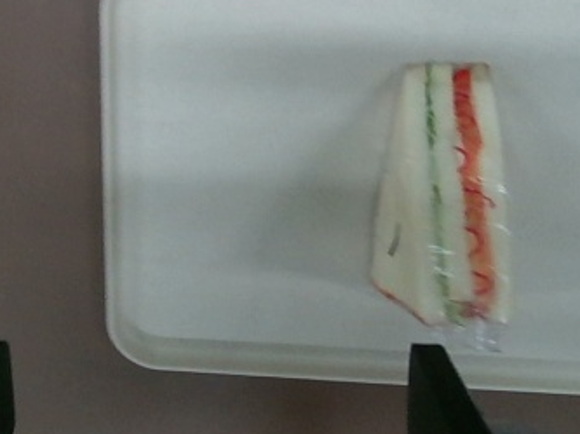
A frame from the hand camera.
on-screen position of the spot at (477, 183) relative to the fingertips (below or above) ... Above.
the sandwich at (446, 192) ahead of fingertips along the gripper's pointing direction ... 18.2 centimeters.
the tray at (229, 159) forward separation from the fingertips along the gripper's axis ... 24.8 centimeters.
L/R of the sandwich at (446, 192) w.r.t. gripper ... Right.
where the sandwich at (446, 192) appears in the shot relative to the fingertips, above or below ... Above.
